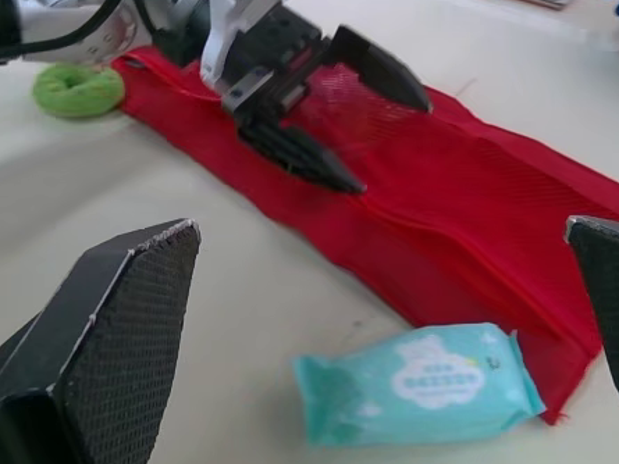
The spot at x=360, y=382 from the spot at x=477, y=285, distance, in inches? 3.6
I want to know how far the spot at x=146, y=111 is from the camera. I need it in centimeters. 41.3
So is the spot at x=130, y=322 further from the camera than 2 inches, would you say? yes
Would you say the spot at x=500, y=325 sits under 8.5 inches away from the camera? no
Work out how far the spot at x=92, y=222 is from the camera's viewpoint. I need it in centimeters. 33.9
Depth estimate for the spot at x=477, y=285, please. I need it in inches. 11.2
